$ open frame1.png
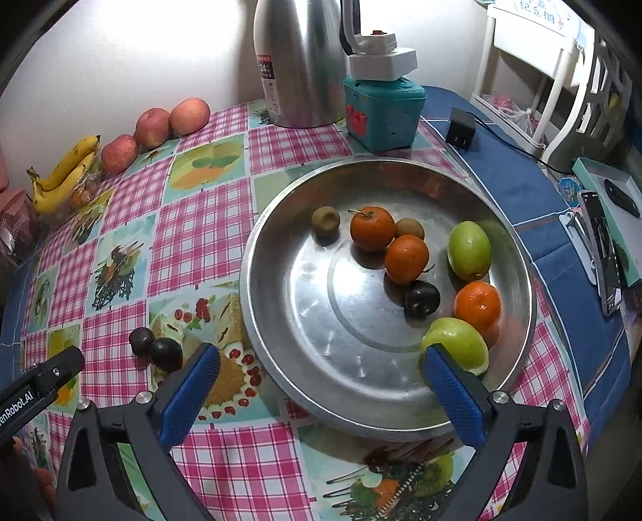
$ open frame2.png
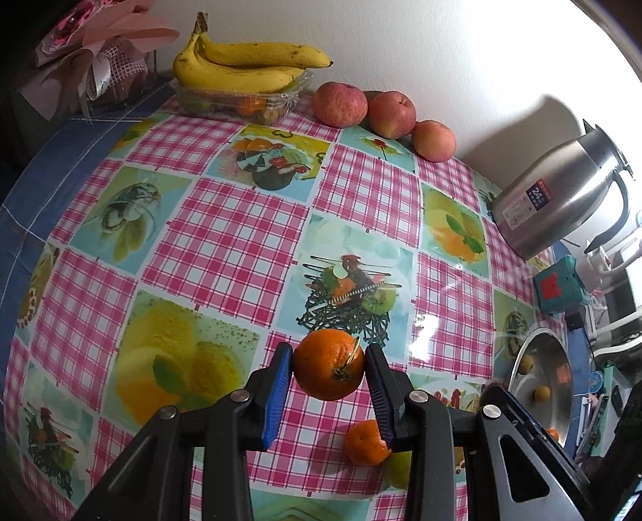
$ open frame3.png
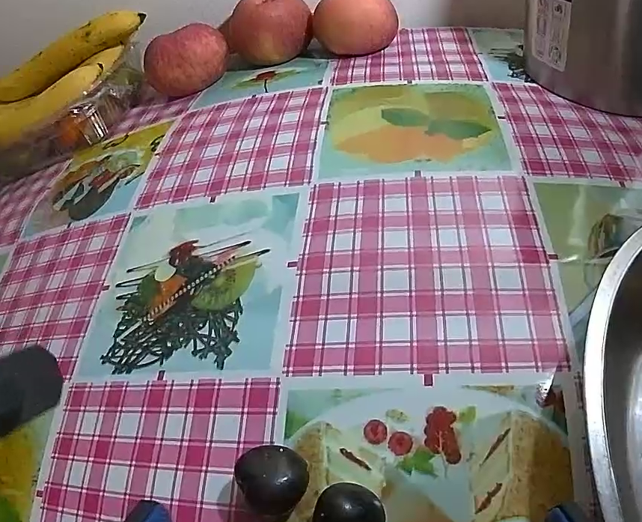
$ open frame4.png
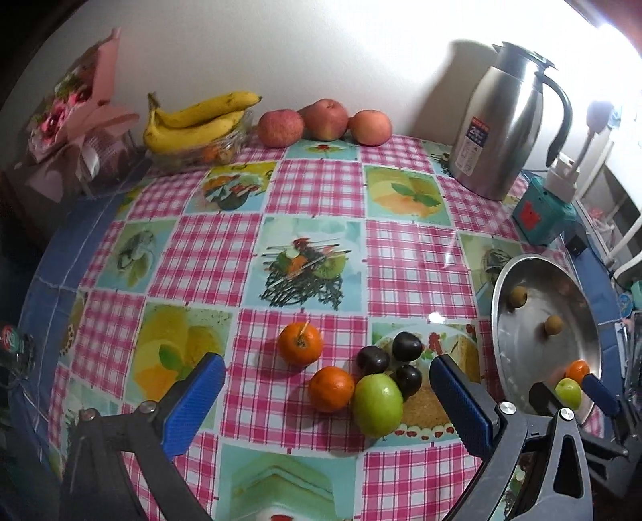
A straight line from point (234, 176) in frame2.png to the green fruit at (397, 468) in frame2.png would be 11.6 inches long.
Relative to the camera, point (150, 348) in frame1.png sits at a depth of 5.9 inches.
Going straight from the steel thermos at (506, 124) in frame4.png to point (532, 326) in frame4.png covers 10.6 inches.
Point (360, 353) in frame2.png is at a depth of 4.1 inches.
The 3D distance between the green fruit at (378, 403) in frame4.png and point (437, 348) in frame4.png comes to 3.5 inches.
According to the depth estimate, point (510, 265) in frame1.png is 6.4 inches from the camera.
